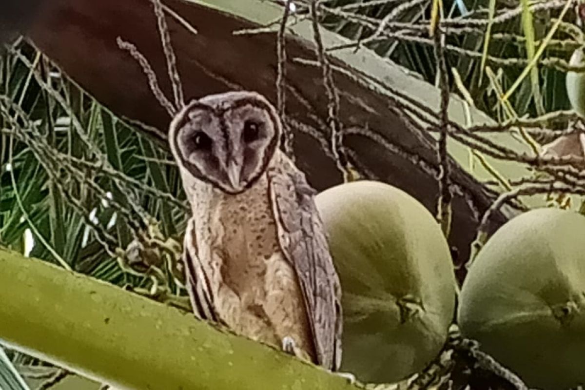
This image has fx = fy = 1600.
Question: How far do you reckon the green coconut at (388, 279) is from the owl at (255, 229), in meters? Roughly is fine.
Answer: about 0.16m

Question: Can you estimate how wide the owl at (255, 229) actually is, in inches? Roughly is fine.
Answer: about 6in

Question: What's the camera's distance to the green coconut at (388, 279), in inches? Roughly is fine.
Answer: about 71in

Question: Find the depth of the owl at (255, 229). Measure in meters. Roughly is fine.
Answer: about 1.75m

